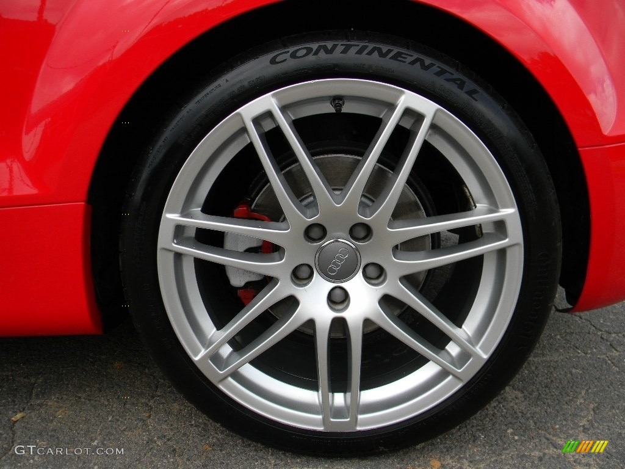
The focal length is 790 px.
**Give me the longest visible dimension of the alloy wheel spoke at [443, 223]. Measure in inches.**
7.8 in

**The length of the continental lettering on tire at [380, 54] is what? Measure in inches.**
11.7 in

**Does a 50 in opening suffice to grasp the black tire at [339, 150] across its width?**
Yep

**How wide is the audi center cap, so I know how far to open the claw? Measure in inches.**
2.6 in

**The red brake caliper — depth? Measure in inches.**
52.1 in

